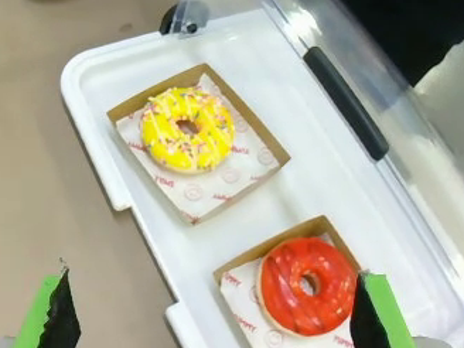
How wide is the yellow donut at x=184, y=125, for grasping purposes in mm?
=> 94
Please give distance of the yellow donut at x=184, y=125 from the red-glazed donut at x=307, y=259. [mm]
=> 178
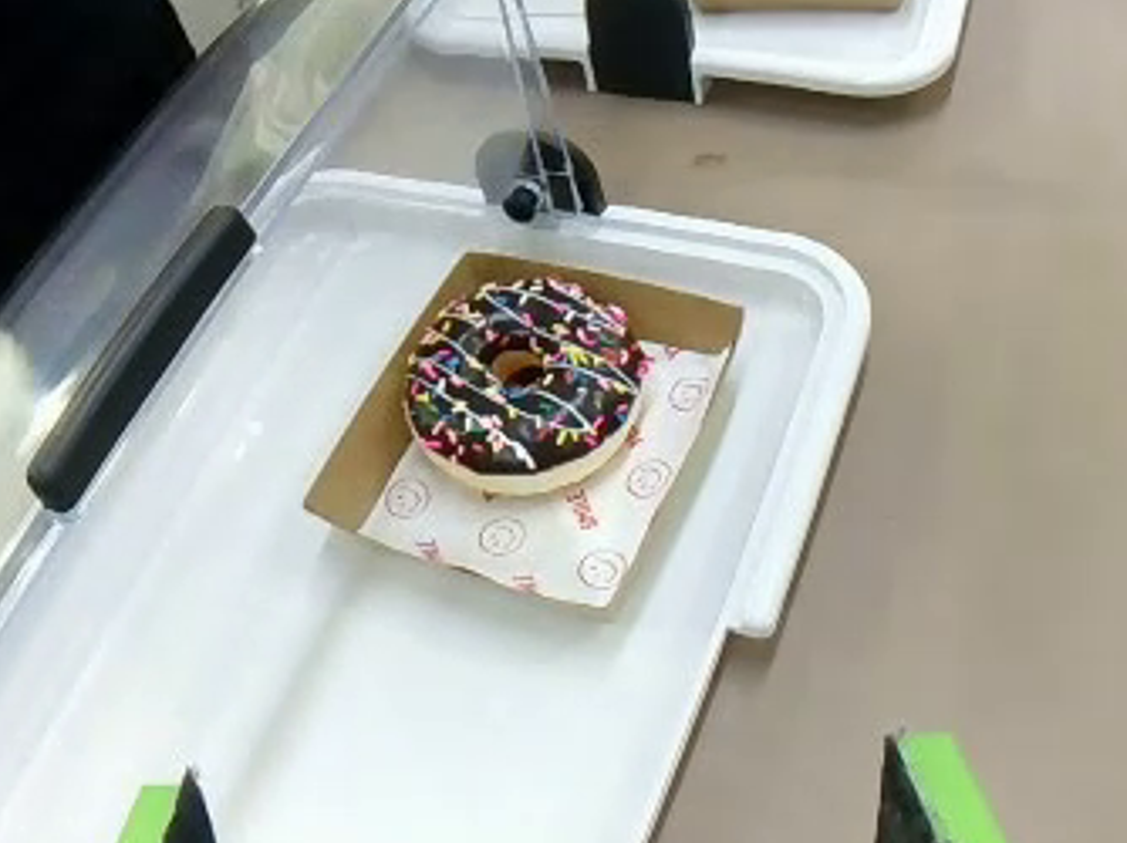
How wide is the sprinkled donut at x=524, y=379, for grasping purposes in mm?
=> 91
